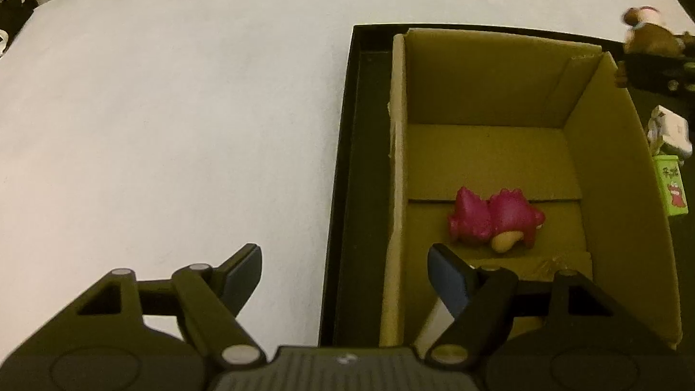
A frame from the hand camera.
<question>From where this photo was taken, how far away is the cardboard box located at [489, 112]? Roughly is fine.</question>
<answer>10 inches</answer>
